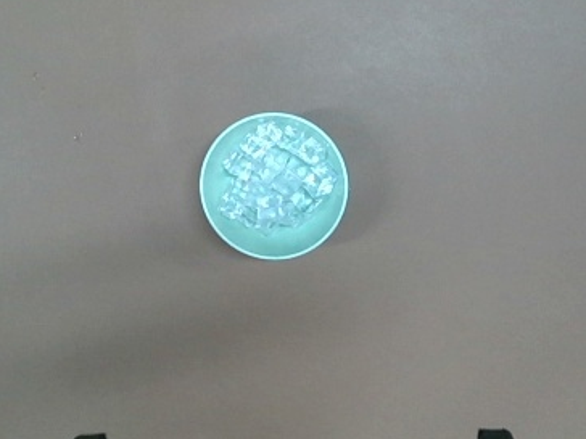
What's the camera's distance to the pale green round bowl at (211,205)?

The depth is 583 millimetres.

What's the camera's distance to pixel (398,160)?

The depth is 604 millimetres.

What's the camera's distance to pixel (119,74)?

The depth is 604 millimetres.

